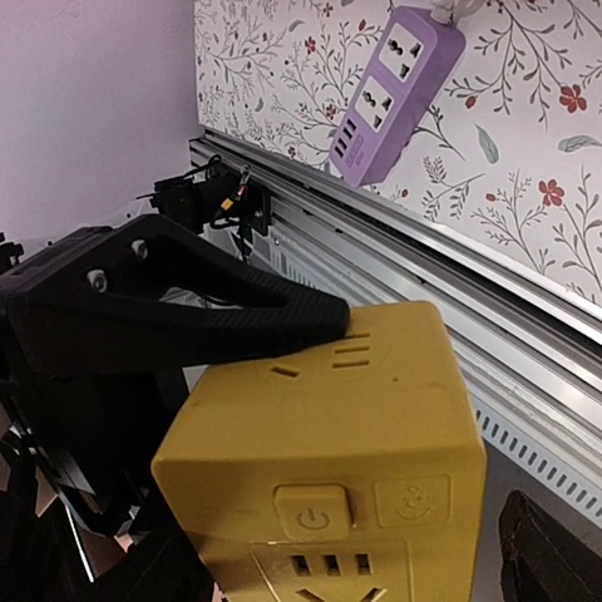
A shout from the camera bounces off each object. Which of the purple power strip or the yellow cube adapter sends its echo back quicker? The yellow cube adapter.
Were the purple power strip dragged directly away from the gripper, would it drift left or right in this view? Right.
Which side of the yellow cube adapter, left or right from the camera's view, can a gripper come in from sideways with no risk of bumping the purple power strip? Left.
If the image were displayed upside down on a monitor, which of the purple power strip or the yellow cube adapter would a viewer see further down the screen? The purple power strip.
